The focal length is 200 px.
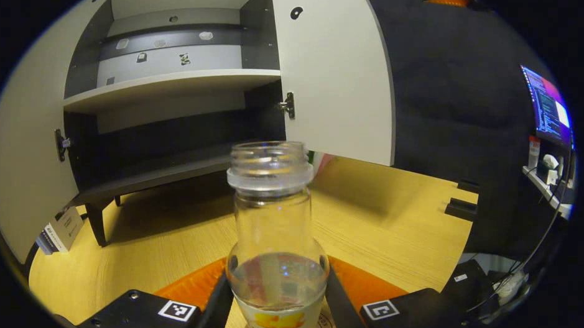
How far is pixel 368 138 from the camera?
0.890 feet

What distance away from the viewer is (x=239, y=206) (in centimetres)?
9.2

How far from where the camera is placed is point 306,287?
3.55 inches

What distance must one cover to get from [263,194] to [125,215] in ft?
1.751

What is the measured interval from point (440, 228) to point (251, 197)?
1.246 ft

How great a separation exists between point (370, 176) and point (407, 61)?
2.650ft

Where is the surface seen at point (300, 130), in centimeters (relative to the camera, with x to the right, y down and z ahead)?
(1.8, -7.6, 38.8)

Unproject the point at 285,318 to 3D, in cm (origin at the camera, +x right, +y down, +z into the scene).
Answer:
(-0.1, 10.5, 8.5)

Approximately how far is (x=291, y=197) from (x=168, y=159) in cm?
44.8

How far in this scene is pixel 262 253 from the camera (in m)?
0.091

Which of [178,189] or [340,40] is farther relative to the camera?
[178,189]

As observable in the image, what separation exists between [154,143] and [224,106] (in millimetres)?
245

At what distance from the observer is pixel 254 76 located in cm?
35.9

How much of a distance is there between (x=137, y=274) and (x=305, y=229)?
315mm

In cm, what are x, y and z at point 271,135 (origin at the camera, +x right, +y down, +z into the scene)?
(-5.3, -8.4, 51.0)

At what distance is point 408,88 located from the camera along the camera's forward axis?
839 millimetres

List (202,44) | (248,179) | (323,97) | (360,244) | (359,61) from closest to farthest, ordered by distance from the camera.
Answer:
(248,179) < (359,61) < (360,244) < (323,97) < (202,44)

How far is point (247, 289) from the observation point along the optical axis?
8.8 centimetres

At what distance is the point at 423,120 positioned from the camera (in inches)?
35.87

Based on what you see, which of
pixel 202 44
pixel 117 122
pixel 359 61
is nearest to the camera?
pixel 359 61

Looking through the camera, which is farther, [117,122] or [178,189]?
[178,189]

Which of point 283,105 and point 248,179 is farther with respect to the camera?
point 283,105

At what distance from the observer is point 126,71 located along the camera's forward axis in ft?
1.223
